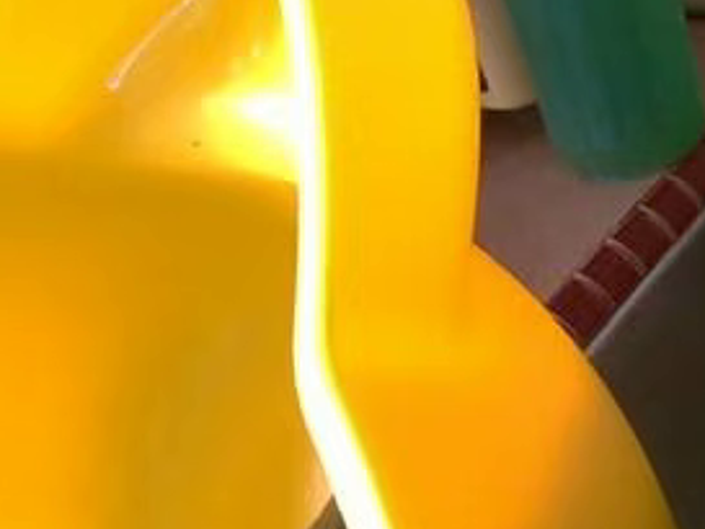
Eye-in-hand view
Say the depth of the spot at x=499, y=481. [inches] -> Around 2.5 inches.
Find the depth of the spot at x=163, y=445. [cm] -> Its depth is about 15.7 centimetres.
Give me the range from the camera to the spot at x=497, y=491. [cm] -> 6.3 centimetres.
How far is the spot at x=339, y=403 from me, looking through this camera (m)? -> Depth: 0.058 metres.
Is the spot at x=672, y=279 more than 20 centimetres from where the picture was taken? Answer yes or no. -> Yes
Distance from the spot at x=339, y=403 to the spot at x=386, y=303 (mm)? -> roughly 8 millimetres
